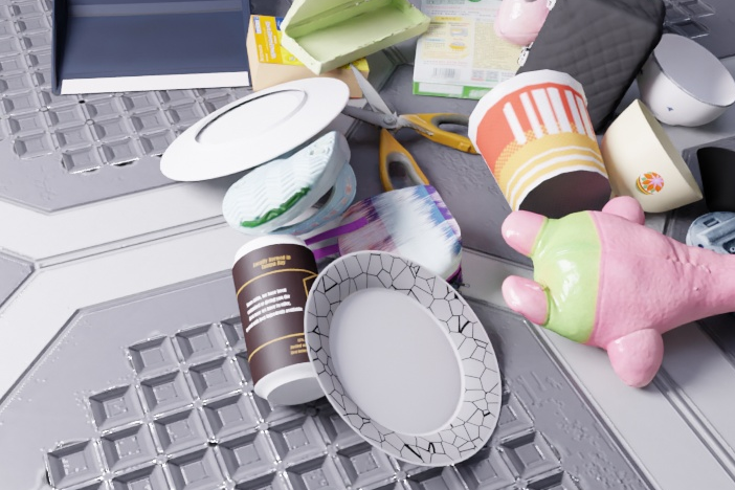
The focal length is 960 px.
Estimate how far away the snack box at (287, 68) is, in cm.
110.7
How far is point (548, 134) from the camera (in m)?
0.892
